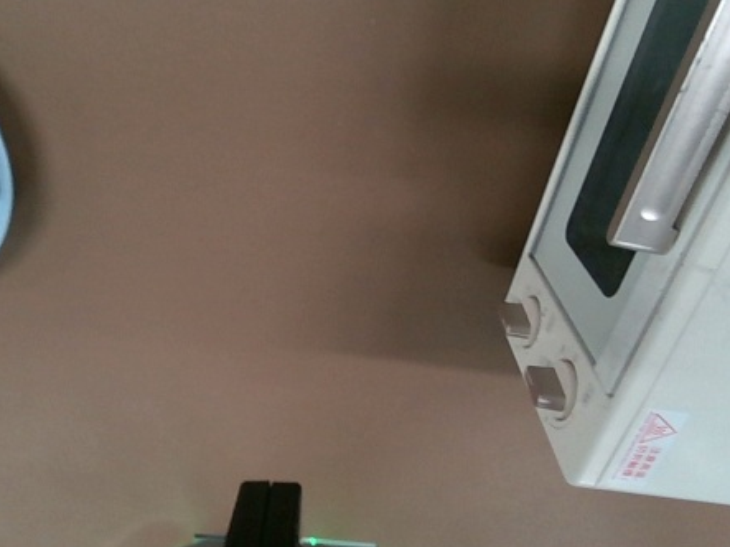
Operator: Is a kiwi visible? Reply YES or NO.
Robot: NO
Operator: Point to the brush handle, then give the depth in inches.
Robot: I can't tell, because I don't see any brush handle.
